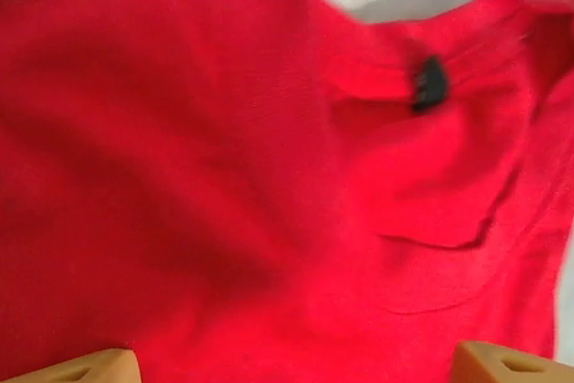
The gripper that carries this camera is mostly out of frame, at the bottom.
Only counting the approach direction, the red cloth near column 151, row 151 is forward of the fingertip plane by 2.3 centimetres.
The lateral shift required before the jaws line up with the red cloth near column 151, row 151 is 2.8 centimetres to the left.
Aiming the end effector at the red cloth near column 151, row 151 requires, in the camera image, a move up.
